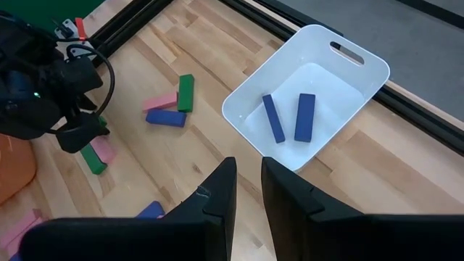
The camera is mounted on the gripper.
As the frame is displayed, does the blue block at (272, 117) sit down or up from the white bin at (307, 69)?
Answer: down
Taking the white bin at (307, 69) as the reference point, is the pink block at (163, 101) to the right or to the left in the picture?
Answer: left
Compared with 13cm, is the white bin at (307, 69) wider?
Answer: yes
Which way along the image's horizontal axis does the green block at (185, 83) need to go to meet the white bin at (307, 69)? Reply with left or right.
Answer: right
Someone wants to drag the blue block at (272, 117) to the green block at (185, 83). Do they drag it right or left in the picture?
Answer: left
